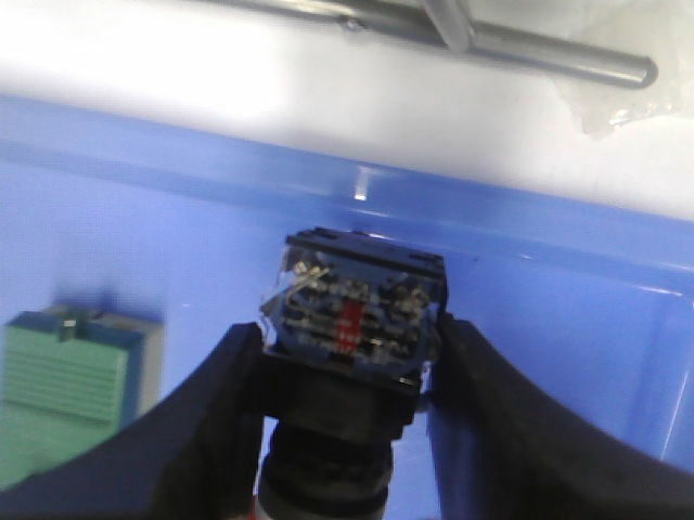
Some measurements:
Input: Along the viewing direction, how far away is the spot at (578,264) (inches)? Tell me briefly.
Output: The depth is 7.1 inches.
Input: Estimate, in the real 3D scene, the distance from the spot at (9,457) to the spot at (287,159). In inches, please. Tell me briefly.
Output: Best guess: 5.6 inches.
Input: Pick the nearer of the spot at (287,159) and the spot at (228,220). Tell me briefly.
Output: The spot at (287,159) is closest.
Input: Estimate the distance between the camera and the spot at (117,492). In inches, please. Tell me briefly.
Output: Its depth is about 2.4 inches.
Input: From where the camera is, is the spot at (68,251) the more distant one compared to the spot at (197,177)? Write 1 for yes and 0 for no.
Output: 1
Input: The spot at (9,457) — depth (inches)? Tell me briefly.
Output: It's roughly 7.2 inches from the lens.
